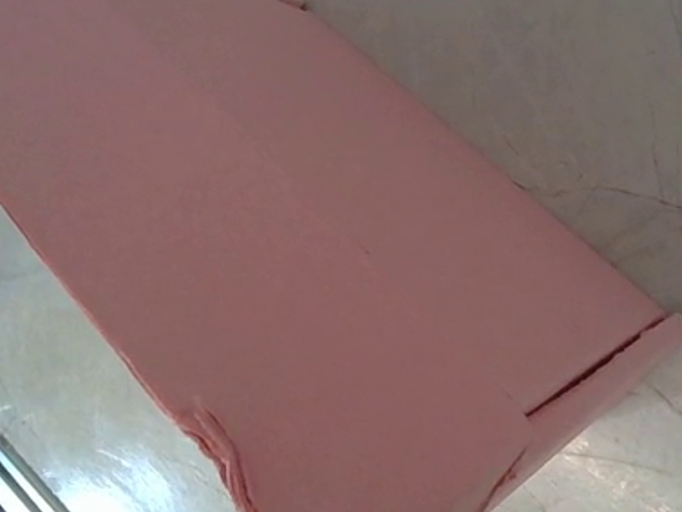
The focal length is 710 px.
(1) checking depth order, the spot at pixel (350, 386) or the spot at pixel (104, 29) nearer the camera? Answer in JSON.
Solution: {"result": "spot at pixel (350, 386)"}
(2) Depth difference? the spot at pixel (482, 154) vs. the spot at pixel (194, 246). [centimeters] Answer in JSON.
Solution: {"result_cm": 10.2}
(3) The spot at pixel (104, 29) from the spot at pixel (174, 266), distance (centimeters)? Answer in JSON.
Solution: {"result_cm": 5.2}
(4) What is the distance between the camera and the spot at pixel (174, 266) (centimeters)? Answer in JSON.
Solution: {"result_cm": 9.2}
(5) Could you check which is nearer to the camera, the spot at pixel (643, 29) or the spot at pixel (292, 458)? Answer in JSON.
Solution: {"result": "spot at pixel (292, 458)"}
(6) What's the length of the vector from the spot at pixel (482, 154) to the spot at pixel (194, 246) (centimeters)? Answer in JSON.
Solution: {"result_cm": 12.1}
(7) What is the true 3D distance from the spot at pixel (350, 386) to the spot at pixel (643, 29) (centimeters)? Answer in JSON.
Solution: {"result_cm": 13.0}
